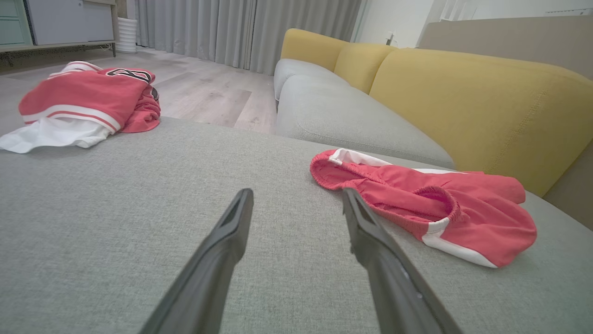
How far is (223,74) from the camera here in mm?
2676

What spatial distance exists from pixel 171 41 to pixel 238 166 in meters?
3.855

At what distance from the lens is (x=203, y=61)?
3199mm

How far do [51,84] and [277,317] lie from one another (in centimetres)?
39.7

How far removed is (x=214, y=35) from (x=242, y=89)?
1593 millimetres

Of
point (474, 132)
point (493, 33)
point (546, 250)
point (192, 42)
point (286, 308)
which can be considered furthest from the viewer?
point (192, 42)

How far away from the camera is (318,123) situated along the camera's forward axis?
0.676 m

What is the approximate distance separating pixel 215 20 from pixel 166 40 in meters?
0.773

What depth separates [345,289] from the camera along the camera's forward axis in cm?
18.5

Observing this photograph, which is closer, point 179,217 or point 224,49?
point 179,217

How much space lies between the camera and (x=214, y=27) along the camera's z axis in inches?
122.47

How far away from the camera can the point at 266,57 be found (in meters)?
3.356

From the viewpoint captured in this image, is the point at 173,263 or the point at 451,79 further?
the point at 451,79

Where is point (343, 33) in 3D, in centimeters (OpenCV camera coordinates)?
(67.8, -211.3, 328.1)

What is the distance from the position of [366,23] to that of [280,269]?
339.3cm

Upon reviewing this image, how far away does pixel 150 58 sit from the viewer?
8.389 feet

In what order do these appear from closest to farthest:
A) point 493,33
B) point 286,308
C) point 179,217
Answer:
1. point 286,308
2. point 179,217
3. point 493,33

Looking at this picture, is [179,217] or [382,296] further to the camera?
[179,217]

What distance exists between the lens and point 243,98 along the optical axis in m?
1.997

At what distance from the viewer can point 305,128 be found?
0.656 meters

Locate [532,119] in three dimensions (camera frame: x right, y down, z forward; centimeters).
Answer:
(66.0, -16.3, 60.5)

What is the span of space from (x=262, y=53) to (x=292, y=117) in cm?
309.1

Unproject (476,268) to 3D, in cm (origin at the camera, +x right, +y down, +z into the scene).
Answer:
(19.1, 9.7, 23.4)
